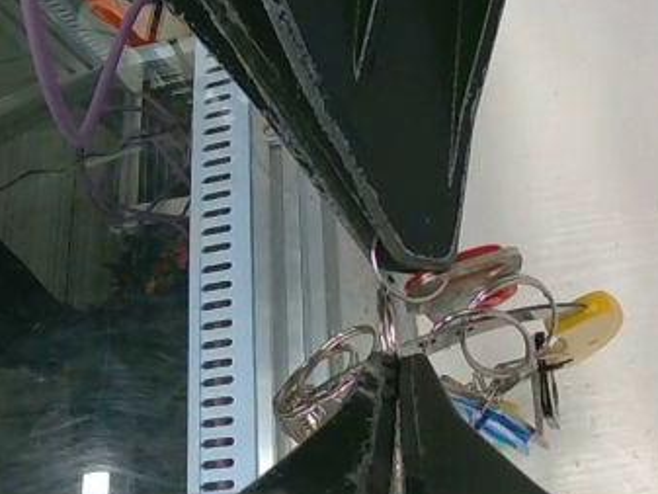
camera range to the point at 655,375 - 14 inches
the point at 655,375–the point at 135,47 distance - 15 inches
real distance the point at 94,418 to the point at 539,36 - 13 inches
